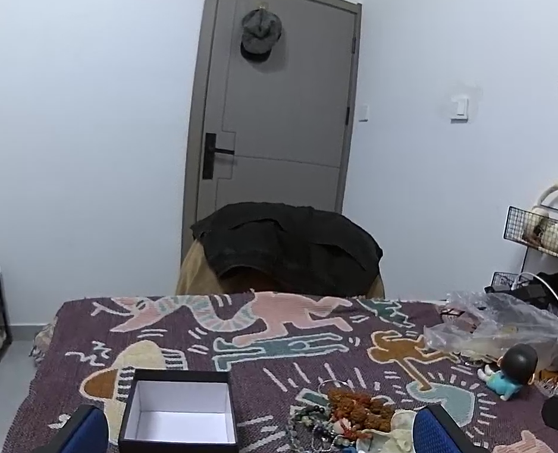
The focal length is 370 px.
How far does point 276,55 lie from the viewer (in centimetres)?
179.6

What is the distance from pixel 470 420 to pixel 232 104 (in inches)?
67.26

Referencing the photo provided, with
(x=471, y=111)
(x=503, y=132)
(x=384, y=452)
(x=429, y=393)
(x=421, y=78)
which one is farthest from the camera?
(x=421, y=78)

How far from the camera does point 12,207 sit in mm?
1490

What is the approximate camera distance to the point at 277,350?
0.535 m

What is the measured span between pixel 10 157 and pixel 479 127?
2038 millimetres

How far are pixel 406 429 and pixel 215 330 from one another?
0.348 metres

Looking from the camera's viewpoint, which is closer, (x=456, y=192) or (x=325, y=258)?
(x=325, y=258)

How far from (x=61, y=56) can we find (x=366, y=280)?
1.714 metres

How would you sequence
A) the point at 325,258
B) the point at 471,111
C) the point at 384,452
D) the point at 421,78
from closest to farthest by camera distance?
the point at 384,452
the point at 325,258
the point at 471,111
the point at 421,78

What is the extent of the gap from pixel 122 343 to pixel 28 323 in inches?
63.85

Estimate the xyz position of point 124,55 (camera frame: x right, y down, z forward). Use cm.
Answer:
(-72.7, -88.1, 155.9)

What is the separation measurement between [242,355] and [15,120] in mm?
1711

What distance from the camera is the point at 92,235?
1.673 meters

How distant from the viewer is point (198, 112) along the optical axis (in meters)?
1.729

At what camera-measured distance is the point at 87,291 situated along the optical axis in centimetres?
170.7

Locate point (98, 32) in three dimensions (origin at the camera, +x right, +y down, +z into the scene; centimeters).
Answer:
(-85.3, -101.4, 148.5)

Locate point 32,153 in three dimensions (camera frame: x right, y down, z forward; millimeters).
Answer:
(-1185, -424, 1487)

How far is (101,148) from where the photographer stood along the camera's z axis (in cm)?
161.3

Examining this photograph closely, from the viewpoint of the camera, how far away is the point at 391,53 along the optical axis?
5.376 feet

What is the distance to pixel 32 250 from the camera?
1.565m

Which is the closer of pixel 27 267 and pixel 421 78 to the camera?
pixel 421 78
